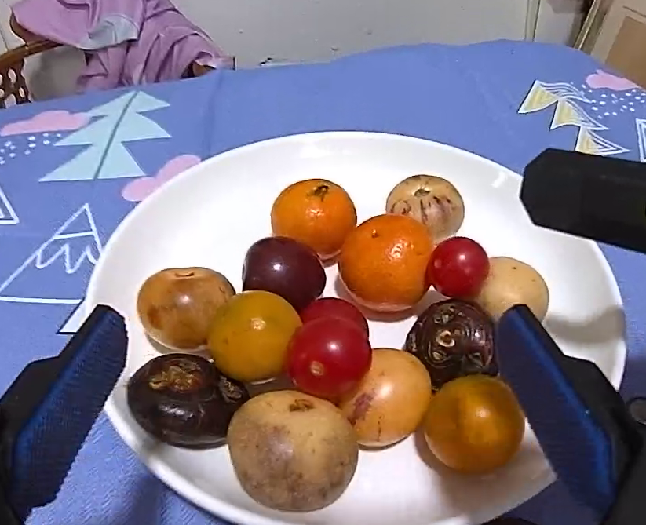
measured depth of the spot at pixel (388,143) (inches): 12.2
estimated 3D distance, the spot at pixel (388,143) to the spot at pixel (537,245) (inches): 4.7
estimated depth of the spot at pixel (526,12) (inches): 49.4
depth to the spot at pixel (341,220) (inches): 9.7
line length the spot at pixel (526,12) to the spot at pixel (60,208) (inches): 57.0
